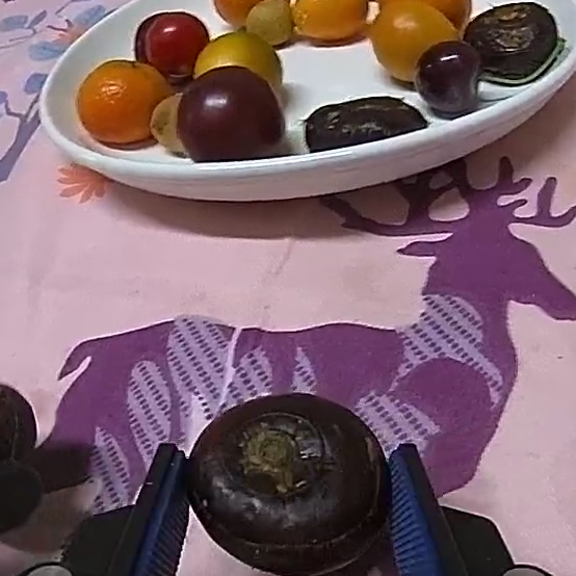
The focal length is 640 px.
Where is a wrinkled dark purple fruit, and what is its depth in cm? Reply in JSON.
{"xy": [287, 481], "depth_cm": 11.1}
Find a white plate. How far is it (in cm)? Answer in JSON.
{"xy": [322, 73], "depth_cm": 29.4}
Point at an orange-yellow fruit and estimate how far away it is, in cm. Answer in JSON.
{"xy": [120, 97], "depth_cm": 25.5}
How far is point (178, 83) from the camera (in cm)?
27.7
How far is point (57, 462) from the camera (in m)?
0.180
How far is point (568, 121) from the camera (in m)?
0.239
